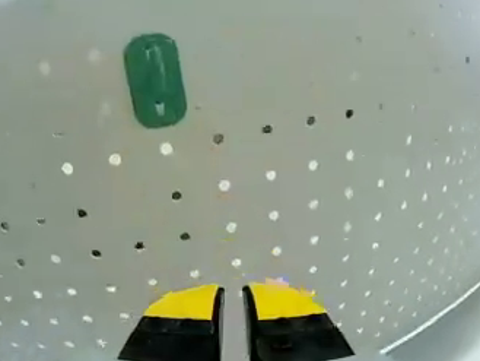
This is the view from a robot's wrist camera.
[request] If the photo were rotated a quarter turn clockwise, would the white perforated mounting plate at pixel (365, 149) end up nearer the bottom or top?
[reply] bottom
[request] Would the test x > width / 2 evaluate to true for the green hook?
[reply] no
